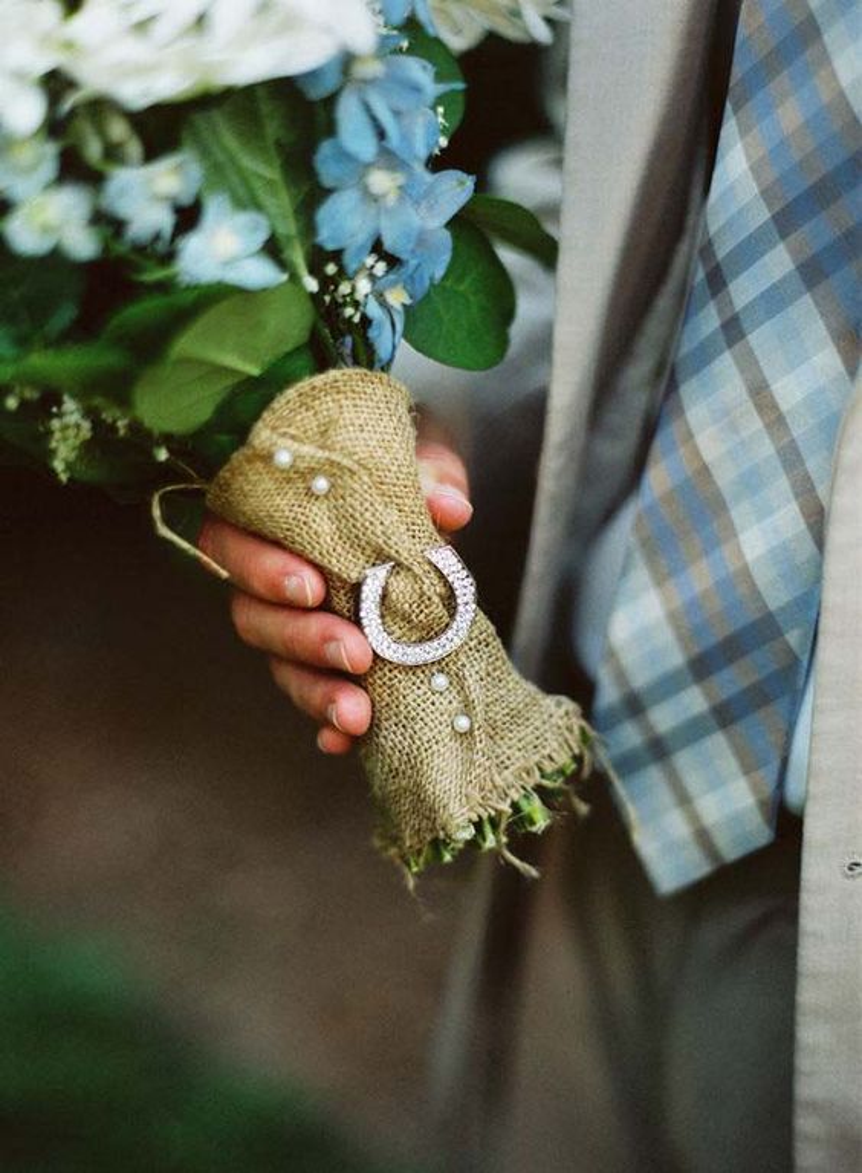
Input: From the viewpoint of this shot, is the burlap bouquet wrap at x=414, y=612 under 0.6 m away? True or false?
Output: true
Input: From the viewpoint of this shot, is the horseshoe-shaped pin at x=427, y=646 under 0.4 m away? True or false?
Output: false
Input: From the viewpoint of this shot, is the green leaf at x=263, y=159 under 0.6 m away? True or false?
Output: true
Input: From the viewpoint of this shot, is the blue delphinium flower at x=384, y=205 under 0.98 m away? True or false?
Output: true
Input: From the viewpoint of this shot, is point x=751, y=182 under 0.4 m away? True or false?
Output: false
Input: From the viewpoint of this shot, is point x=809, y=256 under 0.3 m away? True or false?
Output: false
